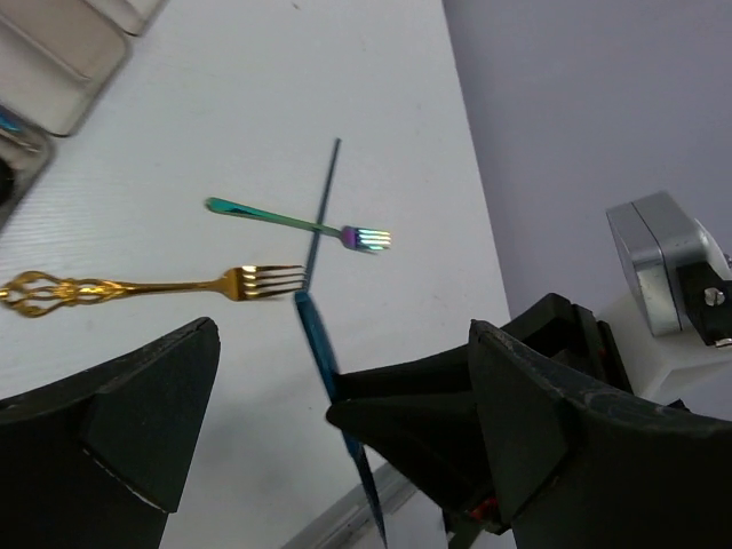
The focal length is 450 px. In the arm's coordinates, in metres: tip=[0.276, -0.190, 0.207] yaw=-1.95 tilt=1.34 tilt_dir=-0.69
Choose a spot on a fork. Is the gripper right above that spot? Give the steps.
Fork: at (359, 239)
Spot straight below the gripper: (95, 366)
Gap right in the image ≈ 0.231 m
Gap up in the image ≈ 0.150 m
Image right, in the arm's axes = (cos(yaw), sin(yaw)) = (cos(-1.95), sin(-1.95)) = (-0.370, -0.929)
Image up, in the arm's axes = (-sin(yaw), cos(yaw)) = (0.929, -0.370)
Move = gap right * image right + gap up * image up = 0.231 * (-0.370, -0.929) + 0.150 * (0.929, -0.370) = (0.054, -0.270) m
New position = tip + move = (0.276, -0.190) + (0.054, -0.270) = (0.330, -0.460) m
Distance to move = sqrt(0.054^2 + (-0.270)^2) = 0.275 m
Lined up (within 0.02 m)? 0.275 >= 0.02, so no
